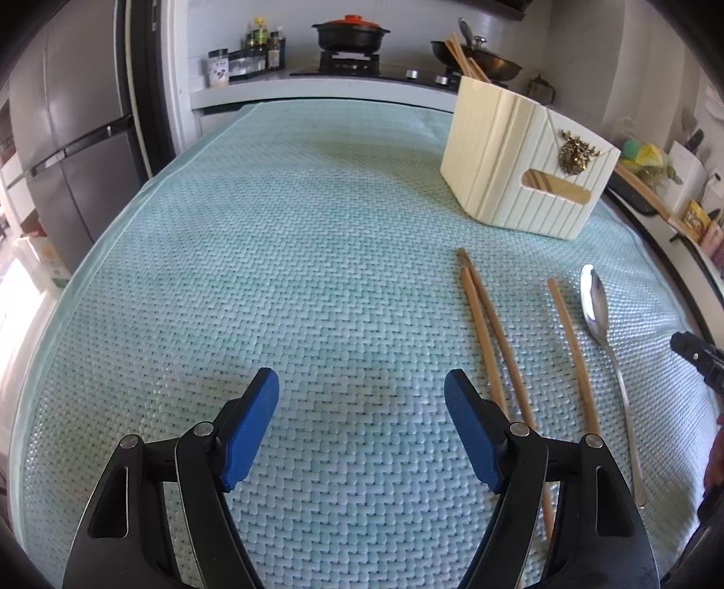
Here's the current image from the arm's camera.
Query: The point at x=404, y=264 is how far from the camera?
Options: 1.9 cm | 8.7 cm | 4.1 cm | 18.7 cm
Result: 18.7 cm
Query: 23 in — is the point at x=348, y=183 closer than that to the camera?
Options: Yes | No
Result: Yes
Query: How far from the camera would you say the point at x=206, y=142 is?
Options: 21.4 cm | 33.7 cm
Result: 33.7 cm
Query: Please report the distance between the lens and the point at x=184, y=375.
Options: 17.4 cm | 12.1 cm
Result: 12.1 cm
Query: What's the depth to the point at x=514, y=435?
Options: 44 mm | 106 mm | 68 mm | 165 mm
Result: 68 mm
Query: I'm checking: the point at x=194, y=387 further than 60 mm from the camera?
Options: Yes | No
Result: Yes
